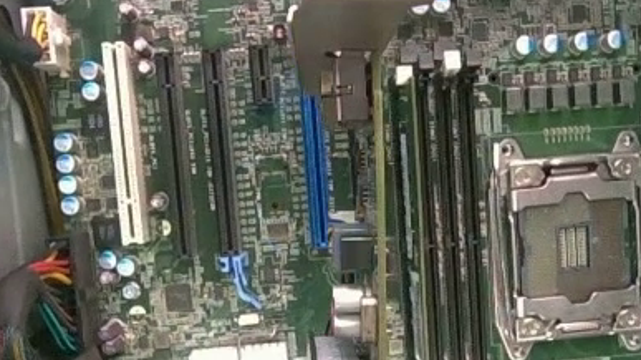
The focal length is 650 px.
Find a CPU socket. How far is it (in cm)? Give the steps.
Position in the image: (570, 218)
Edges: (566, 156), (578, 338)
Apparent span = sqrt((578 - 566)**2 + (338 - 156)**2) = 182 px
Real span ~ 8.4 cm
Distance = focal length * real span / apparent span = 650 * 8.4 / 182 = 30.0 cm
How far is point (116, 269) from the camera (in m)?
0.290
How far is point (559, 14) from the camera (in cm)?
29.2
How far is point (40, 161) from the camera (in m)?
0.283
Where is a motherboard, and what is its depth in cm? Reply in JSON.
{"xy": [573, 302], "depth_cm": 30.2}
